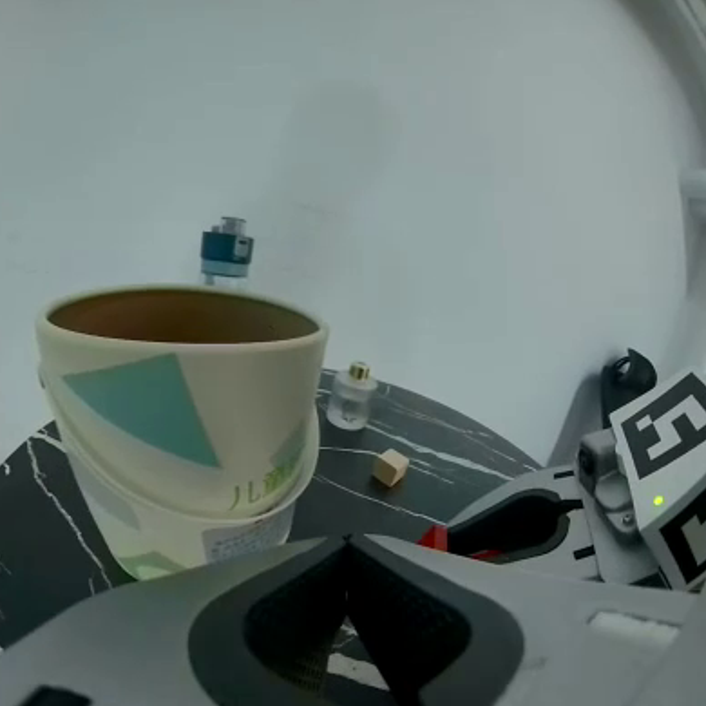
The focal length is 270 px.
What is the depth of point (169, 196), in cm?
43.7
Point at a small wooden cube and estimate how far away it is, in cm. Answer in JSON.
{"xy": [391, 464], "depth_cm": 31.5}
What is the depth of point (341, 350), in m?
0.710
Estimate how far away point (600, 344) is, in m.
0.922
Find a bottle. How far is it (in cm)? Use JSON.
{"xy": [346, 410], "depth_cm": 40.4}
